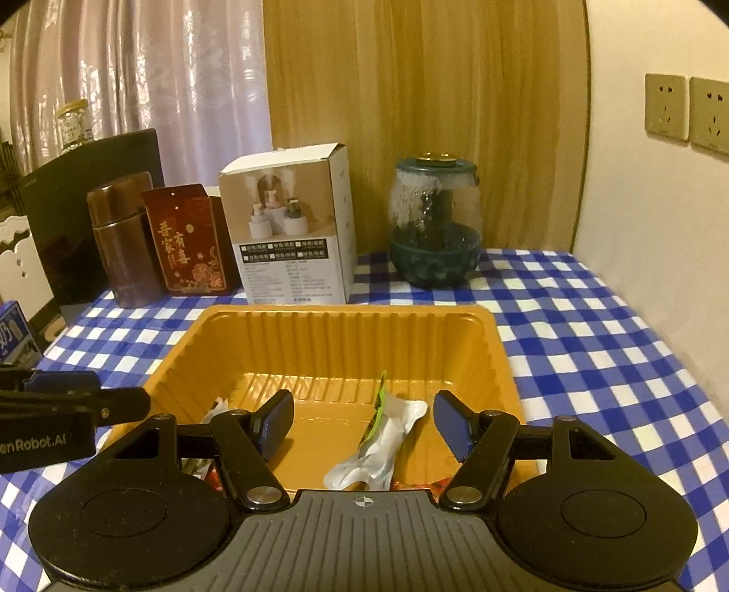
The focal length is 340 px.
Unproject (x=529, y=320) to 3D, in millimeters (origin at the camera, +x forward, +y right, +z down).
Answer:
(376, 198, 7)

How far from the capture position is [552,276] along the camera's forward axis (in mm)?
466

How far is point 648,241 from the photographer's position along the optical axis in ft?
1.108

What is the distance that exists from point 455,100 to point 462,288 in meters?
0.278

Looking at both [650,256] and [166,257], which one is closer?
[650,256]

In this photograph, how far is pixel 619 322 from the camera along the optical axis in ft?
1.173

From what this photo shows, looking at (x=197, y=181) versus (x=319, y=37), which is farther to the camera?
(x=197, y=181)

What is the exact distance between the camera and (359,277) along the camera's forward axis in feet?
1.586

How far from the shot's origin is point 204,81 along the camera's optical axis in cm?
103.5

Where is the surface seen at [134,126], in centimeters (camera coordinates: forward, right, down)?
(107.1, -100.6, -82.6)

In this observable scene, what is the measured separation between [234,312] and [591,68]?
0.646 m

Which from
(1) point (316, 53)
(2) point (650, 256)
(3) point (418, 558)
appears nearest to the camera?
(3) point (418, 558)

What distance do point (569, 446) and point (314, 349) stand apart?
26.5 cm

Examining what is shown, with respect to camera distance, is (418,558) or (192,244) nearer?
(418,558)

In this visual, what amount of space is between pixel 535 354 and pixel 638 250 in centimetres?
24.9

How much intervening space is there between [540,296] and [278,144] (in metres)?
0.430

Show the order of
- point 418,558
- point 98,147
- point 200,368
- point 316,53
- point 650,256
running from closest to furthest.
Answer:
point 418,558 < point 200,368 < point 650,256 < point 316,53 < point 98,147

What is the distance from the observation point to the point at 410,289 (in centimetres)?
45.0

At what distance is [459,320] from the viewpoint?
28.4cm

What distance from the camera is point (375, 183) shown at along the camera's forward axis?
482mm

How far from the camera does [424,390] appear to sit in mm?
298

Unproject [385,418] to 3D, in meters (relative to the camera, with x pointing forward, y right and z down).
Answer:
(0.242, 0.015, 0.076)

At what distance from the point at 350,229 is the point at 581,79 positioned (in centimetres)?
46.6
